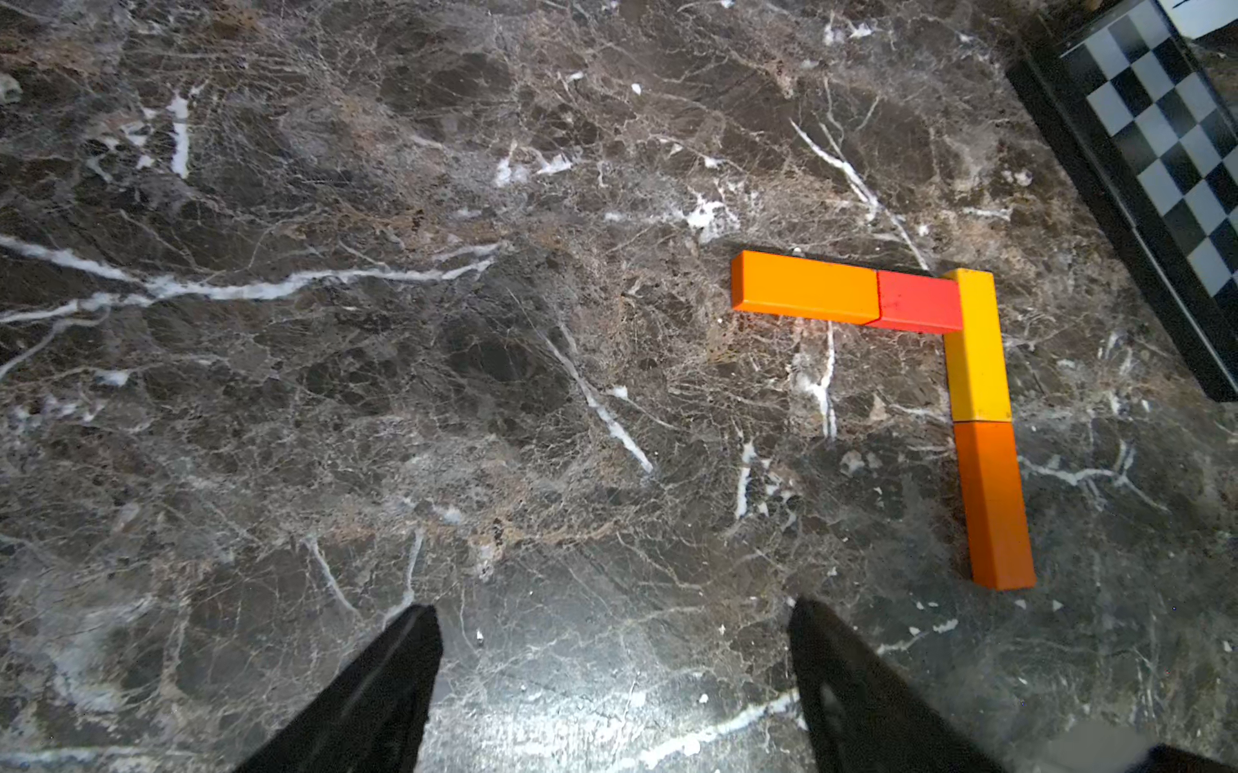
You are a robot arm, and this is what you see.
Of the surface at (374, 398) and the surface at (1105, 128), the surface at (374, 398) is lower.
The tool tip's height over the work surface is 122 millimeters.
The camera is 222 millimeters above the work surface.
